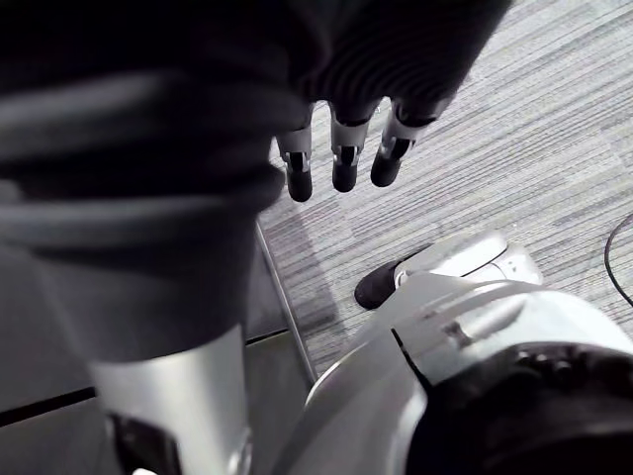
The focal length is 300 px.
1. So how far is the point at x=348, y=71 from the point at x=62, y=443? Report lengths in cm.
Around 18.9 centimeters
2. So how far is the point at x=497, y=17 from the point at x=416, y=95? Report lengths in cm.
Around 2.5 centimeters
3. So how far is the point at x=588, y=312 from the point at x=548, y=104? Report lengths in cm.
Around 68.6 centimeters
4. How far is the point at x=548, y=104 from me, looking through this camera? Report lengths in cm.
Around 60.8 centimeters
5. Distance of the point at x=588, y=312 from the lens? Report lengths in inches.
Around 5.0 inches
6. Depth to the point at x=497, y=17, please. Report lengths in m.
Around 0.065 meters
